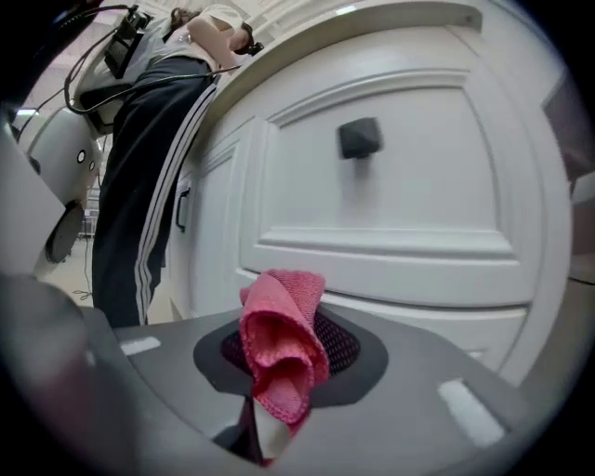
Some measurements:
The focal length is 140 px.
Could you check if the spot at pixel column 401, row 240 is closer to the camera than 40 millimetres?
no

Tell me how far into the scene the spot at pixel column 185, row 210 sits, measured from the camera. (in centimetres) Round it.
about 35 centimetres

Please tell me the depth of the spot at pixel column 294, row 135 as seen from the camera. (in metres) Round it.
about 0.13 metres

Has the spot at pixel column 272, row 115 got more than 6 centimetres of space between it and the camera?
yes

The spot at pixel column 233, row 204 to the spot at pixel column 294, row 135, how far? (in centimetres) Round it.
about 12 centimetres

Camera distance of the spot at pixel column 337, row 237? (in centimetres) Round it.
about 11 centimetres

